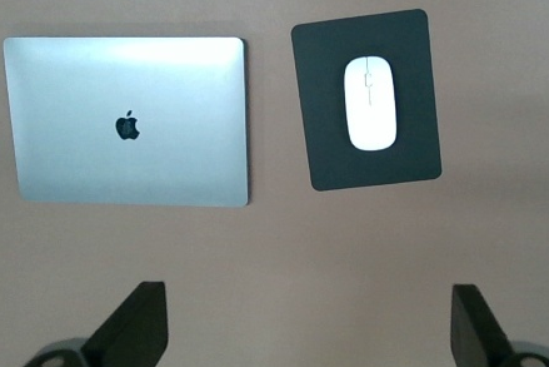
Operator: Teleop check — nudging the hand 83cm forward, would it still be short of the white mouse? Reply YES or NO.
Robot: NO.
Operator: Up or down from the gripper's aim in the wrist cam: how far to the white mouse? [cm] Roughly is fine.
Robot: 8cm up relative to the gripper axis.
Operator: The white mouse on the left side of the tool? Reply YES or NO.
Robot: NO.
